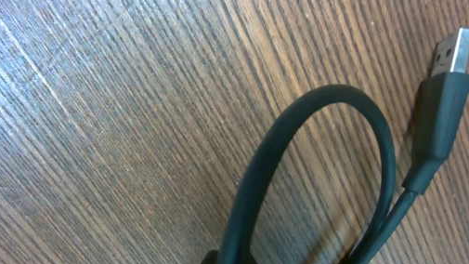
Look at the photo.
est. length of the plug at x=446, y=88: 51 millimeters.
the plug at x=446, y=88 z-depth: 90 millimeters.
